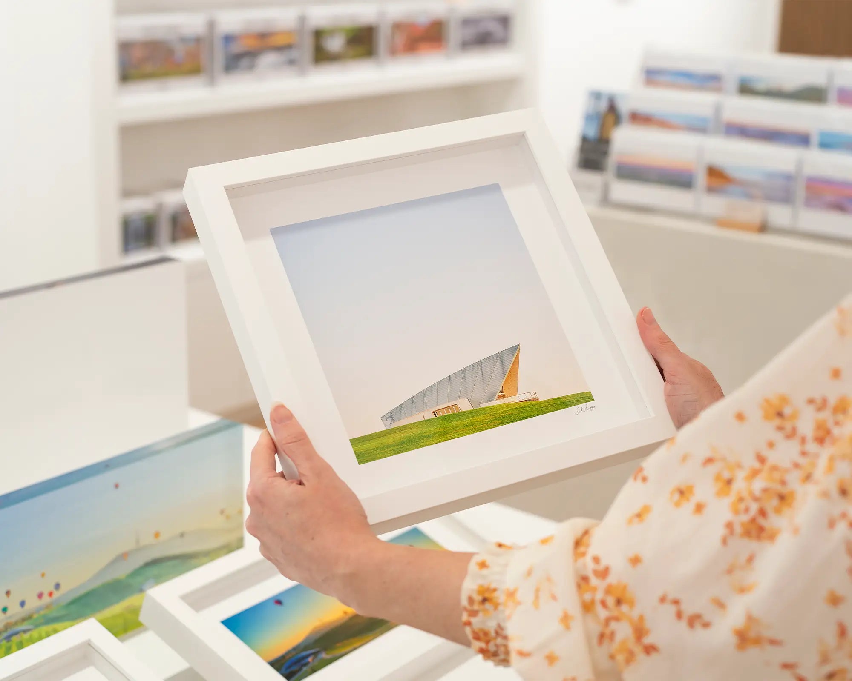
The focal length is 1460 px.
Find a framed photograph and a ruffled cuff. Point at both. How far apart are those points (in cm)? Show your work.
Framed photograph: at (412, 312), depth ≈ 121.8 cm
Ruffled cuff: at (488, 603), depth ≈ 99.4 cm
Gap across the image ≈ 20.9 cm
Depth gap = 121.8 − 99.4 = 22.4 cm
Straight-line distance = √(gap across the image² + depth gap²) = √(20.9² + 22.4²) = 30.6 cm
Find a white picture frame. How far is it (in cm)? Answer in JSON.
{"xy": [395, 182], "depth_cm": 124.3}
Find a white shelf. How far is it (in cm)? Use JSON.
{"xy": [312, 87], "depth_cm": 289.8}
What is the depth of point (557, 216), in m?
1.29
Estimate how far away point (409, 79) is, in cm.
307.6
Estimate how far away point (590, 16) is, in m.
3.92
